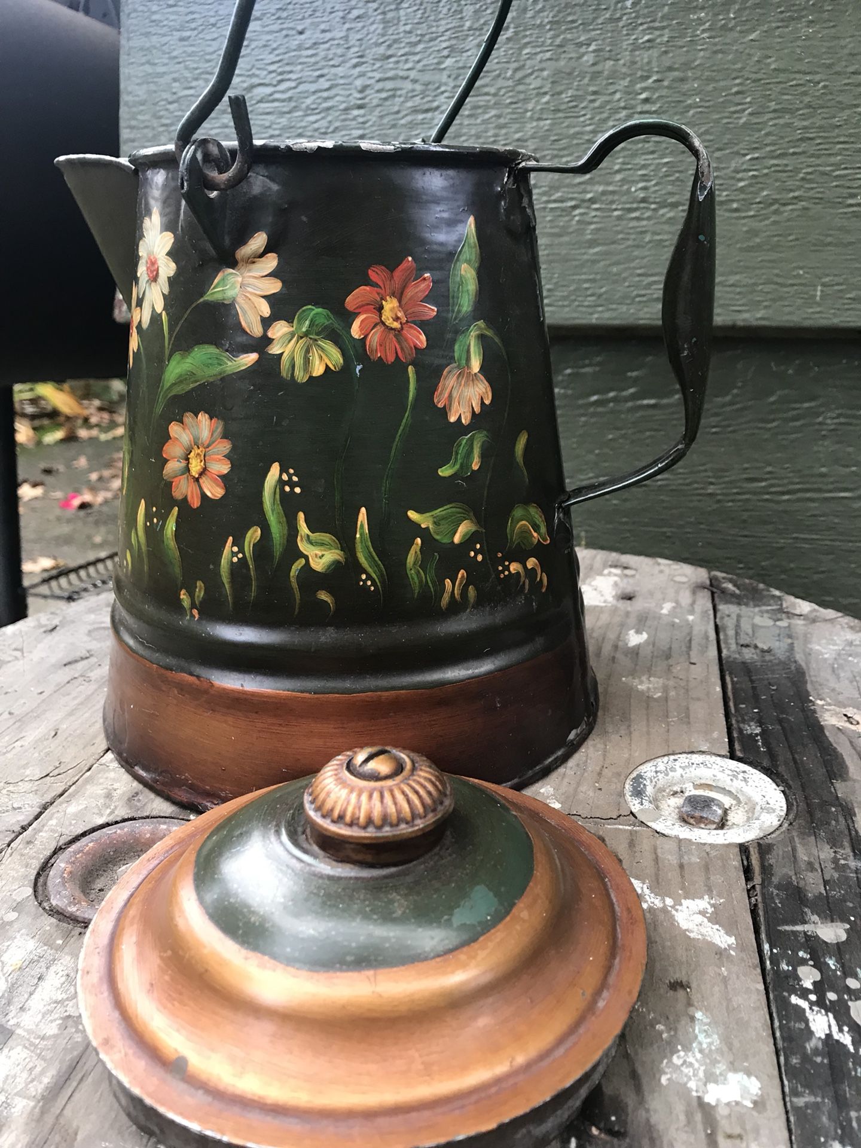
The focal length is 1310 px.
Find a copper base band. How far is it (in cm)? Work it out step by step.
Location: (318, 726)
Opposite edges: (108, 732), (594, 718)
Apparent span = √((594 - 108)² + (732 - 718)²) = 486 px
True span ≈ 16.9 cm
Depth = focal length × true span / apparent span = 1310 × 16.9 / 486 = 45.6 cm
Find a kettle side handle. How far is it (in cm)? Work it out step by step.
Location: (676, 295)
Opposite edges: (662, 471), (669, 123)
Apparent span = √((669 - 662)² + (471 - 123)²) = 348 px
True span ≈ 12.4 cm
Depth = focal length × true span / apparent span = 1310 × 12.4 / 348 = 46.7 cm
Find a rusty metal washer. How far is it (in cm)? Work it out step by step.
Location: (97, 866)
Opposite edges: (42, 906), (182, 818)
Apparent span = √((182 - 42)² + (906 - 818)²) = 165 px
True span ≈ 5.5 cm
Depth = focal length × true span / apparent span = 1310 × 5.5 / 165 = 43.7 cm
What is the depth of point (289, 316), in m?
0.415
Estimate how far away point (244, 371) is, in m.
0.421
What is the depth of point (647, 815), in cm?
45.2
